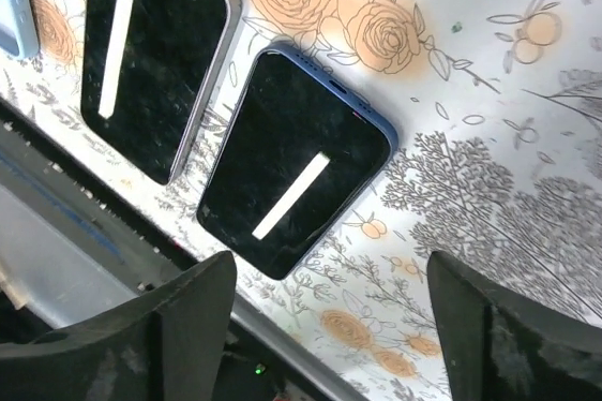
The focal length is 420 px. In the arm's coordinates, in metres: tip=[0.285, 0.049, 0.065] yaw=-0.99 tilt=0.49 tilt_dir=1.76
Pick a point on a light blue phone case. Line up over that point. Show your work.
Light blue phone case: at (13, 35)
Where the gripper would land: (387, 174)
Offset right in the picture ≈ -0.248 m
Offset up in the picture ≈ 0.030 m
Picture right, in the arm's axes = (cos(yaw), sin(yaw)) = (cos(-0.99), sin(-0.99)) = (0.549, -0.836)
Picture up, in the arm's axes = (-sin(yaw), cos(yaw)) = (0.836, 0.549)
Move = offset right × picture right + offset up × picture up = -0.248 × (0.549, -0.836) + 0.030 × (0.836, 0.549) = (-0.111, 0.224) m
Goal = tip + move = (0.285, 0.049) + (-0.111, 0.224) = (0.174, 0.273) m
Length of the move = √((-0.111)² + 0.224²) = 0.250 m
Lined up already (within 0.02 m)? 0.250 ≥ 0.02, so no
